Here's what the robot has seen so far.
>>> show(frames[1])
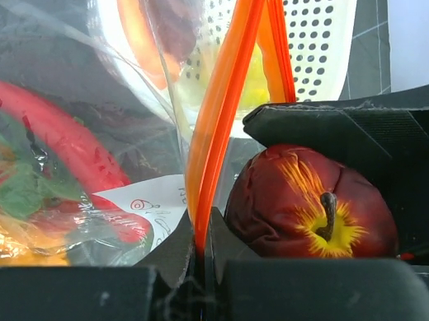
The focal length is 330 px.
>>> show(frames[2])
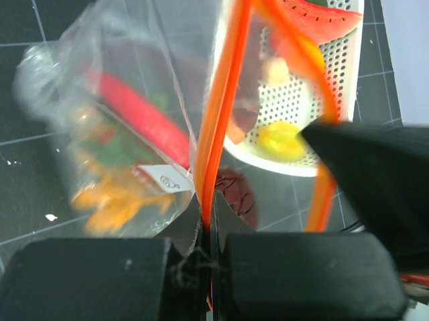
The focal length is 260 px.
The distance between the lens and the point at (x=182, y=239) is 7.8 cm.
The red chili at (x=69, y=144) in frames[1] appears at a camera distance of 23.7 cm.
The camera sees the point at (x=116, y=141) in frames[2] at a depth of 33.3 cm.
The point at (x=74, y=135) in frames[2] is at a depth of 32.2 cm.
